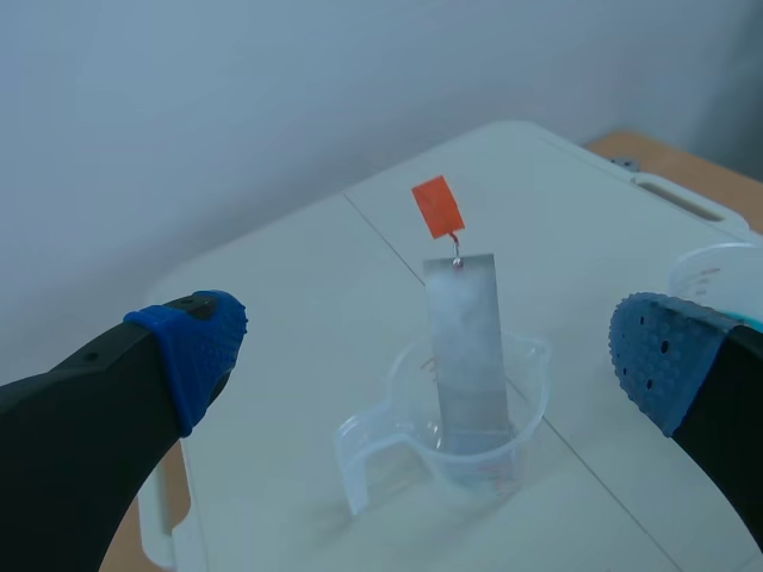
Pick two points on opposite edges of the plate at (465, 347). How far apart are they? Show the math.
Actual size ≈ 4.3 cm
Edges: (433, 357), (502, 351)
Apparent size = √((502 - 433)² + (357 - 351)²) = 69 px
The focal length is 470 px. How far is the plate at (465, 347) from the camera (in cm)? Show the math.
Distance = focal length · actual size / apparent size = 470 · 4.3 / 69 = 29.3 cm
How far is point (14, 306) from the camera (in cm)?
64.1
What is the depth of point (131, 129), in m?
0.585
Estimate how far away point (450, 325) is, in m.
0.296
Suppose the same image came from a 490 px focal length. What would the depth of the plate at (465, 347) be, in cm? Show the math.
Distance = focal length · actual size / apparent size = 490 · 4.3 / 69 = 30.5 cm
